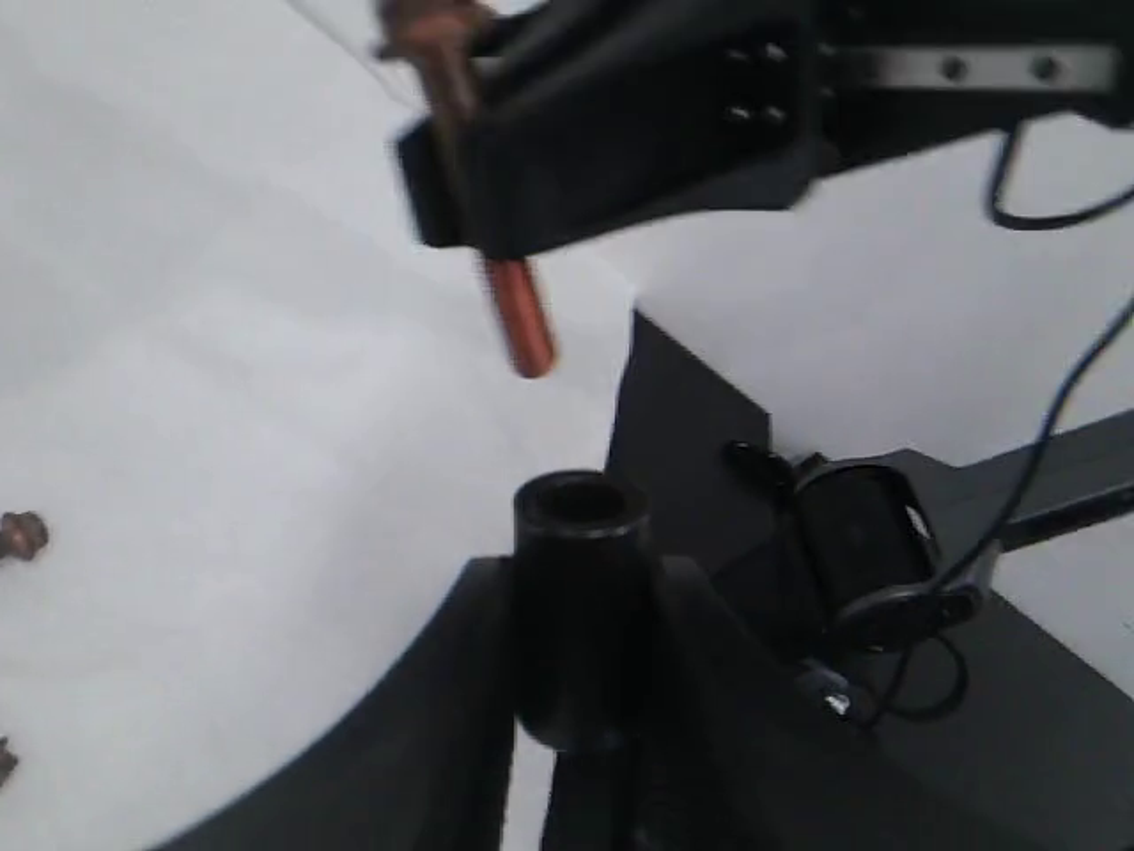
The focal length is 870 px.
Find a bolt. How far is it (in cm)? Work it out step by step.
Position in the image: (25, 536)
Endpoints: (24, 513), (24, 561)
Size in the image = 561 − 513 = 48 px
Physical size ≈ 1.8 cm
Depth = focal length × physical size ÷ size in the image = 870 × 1.8 ÷ 48 = 32.6 cm
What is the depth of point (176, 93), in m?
0.54
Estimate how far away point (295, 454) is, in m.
0.44
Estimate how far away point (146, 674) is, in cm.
33.6
